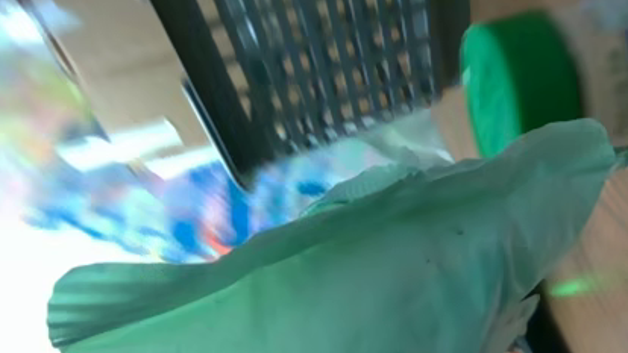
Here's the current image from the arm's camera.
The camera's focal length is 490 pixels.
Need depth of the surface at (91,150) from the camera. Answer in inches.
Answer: Depth: 38.4in.
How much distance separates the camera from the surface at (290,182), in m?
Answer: Somewhere near 1.030m.
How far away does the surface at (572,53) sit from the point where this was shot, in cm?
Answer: Depth: 14.8cm.
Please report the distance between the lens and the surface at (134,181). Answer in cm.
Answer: About 101.5cm.
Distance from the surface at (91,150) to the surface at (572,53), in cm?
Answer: I get 95.9cm.
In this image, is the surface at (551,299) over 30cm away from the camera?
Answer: yes
